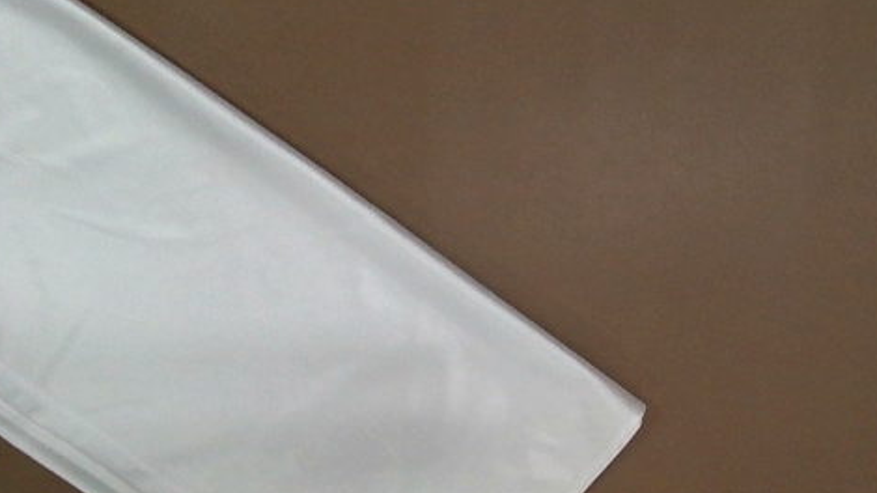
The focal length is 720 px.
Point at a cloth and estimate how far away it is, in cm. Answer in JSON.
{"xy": [198, 348], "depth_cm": 64.7}
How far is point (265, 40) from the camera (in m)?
0.622
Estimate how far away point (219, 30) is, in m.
0.622
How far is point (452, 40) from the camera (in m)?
0.619
